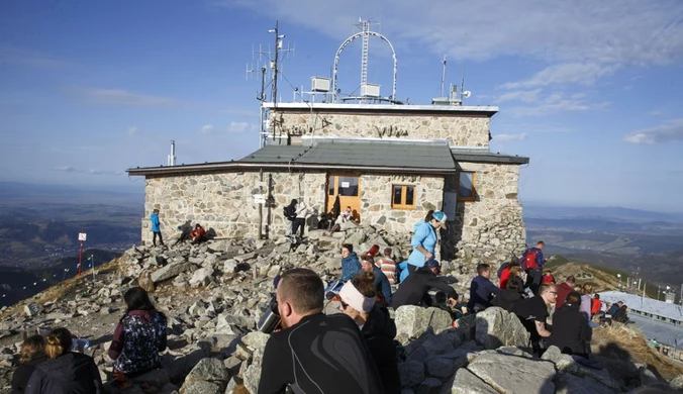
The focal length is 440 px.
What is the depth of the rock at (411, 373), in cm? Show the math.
Endpoints: (411, 360), (411, 387)
Physical span ≈ 29.3 cm
Span in the image = 387 - 360 = 27 px
Distance from the camera = focal length · physical span / span in the image = 440 · 29.3 / 27 = 477.5 cm
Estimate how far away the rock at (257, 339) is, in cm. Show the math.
Endpoints: (243, 343), (270, 335)
Physical span ≈ 35.1 cm
Span in the image = √((270 - 243)² + (343 - 335)²) = 28 px
Distance from the camera = focal length · physical span / span in the image = 440 · 35.1 / 28 = 551.6 cm
